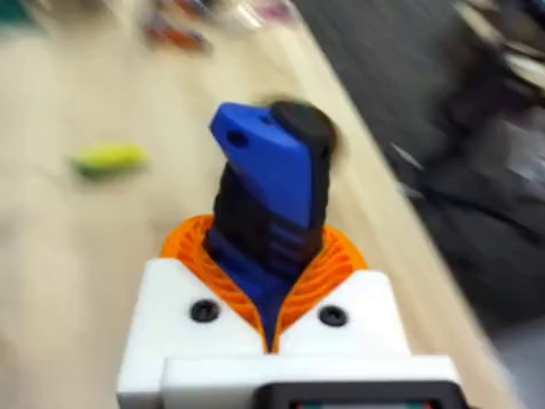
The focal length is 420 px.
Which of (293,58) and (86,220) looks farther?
(293,58)

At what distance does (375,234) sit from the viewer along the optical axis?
627mm

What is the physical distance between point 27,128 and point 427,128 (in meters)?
2.307

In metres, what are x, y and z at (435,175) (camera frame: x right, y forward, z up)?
(0.822, 2.120, 0.147)

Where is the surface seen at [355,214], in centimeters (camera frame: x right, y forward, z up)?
(12.7, 63.6, -1.5)

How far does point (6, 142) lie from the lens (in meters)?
0.503

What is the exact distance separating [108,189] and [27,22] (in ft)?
1.102

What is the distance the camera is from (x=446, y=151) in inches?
79.58

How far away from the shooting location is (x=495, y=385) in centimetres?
56.4

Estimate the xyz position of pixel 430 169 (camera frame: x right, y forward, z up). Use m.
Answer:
(0.786, 2.083, 0.173)

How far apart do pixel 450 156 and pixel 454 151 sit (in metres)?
0.033

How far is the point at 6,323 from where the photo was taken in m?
0.395

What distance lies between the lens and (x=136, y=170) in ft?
1.780

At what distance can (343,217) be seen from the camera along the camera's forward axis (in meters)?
0.624

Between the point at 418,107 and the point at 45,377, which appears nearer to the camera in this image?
the point at 45,377

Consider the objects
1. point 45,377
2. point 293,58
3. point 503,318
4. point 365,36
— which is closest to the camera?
point 45,377

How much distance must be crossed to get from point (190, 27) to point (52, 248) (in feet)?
1.510

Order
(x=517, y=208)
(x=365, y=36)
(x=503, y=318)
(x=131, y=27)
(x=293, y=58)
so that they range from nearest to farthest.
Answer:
1. (x=131, y=27)
2. (x=293, y=58)
3. (x=503, y=318)
4. (x=517, y=208)
5. (x=365, y=36)

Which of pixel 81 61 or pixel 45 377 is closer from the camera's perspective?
pixel 45 377

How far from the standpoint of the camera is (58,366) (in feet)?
1.285

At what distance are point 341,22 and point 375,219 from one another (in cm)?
256.5

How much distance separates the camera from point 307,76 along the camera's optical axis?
78.8cm

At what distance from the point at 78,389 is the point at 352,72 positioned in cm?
246.7
